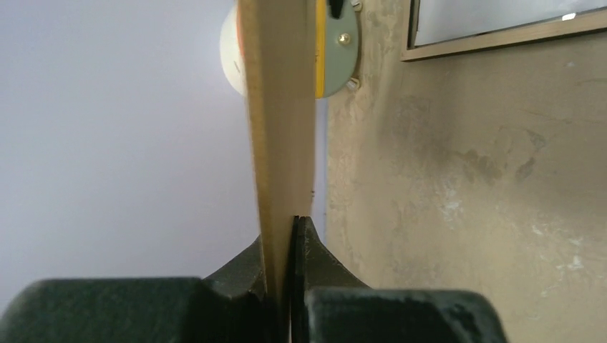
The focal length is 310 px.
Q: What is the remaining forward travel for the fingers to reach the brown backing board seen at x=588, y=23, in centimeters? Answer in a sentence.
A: Along the tool axis, the brown backing board seen at x=588, y=23 sits beyond the tool tip by 23.9 centimeters.
